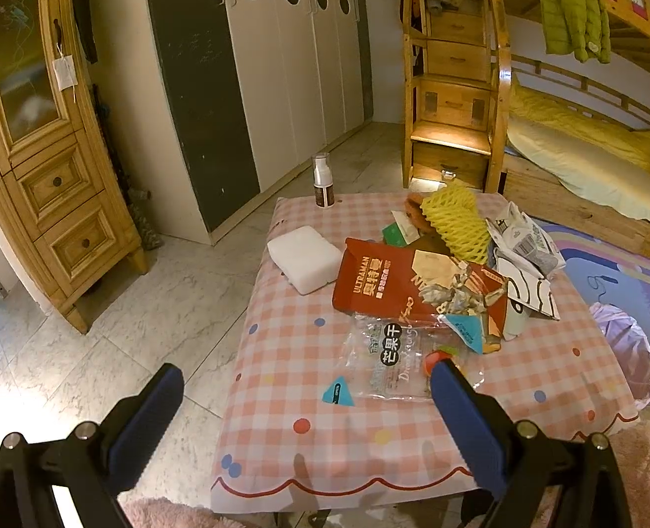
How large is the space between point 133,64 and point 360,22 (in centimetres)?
201.2

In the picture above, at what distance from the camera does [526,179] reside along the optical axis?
1.174 m

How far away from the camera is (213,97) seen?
3.285 feet

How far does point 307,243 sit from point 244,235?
947 millimetres

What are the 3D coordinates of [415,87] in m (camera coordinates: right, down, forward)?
(0.520, -0.996, 1.464)

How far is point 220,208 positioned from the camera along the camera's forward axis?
122.0 cm

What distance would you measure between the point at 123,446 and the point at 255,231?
4.209 feet

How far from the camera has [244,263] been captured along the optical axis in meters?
1.129

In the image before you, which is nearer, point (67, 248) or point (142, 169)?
point (67, 248)

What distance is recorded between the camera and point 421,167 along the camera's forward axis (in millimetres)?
1552

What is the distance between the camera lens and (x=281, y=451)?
221 millimetres

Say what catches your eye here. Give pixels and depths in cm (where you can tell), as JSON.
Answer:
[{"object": "small blue triangular scrap", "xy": [339, 392], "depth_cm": 26.2}, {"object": "white sponge block", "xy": [305, 258], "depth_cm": 37.7}, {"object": "pink checked table", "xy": [333, 449], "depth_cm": 21.9}, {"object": "flattened milk carton", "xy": [526, 243], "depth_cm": 31.3}, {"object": "wooden cabinet", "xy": [45, 146]}, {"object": "pink-lined trash bag", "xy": [625, 345]}]

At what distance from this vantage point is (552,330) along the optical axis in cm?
28.6

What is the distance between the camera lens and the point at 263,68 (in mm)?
1195

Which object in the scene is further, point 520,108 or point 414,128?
point 520,108

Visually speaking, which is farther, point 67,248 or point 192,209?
point 192,209

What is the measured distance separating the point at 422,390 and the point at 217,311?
0.819 m

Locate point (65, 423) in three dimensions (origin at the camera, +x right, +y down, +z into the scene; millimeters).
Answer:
(-799, 482, 586)
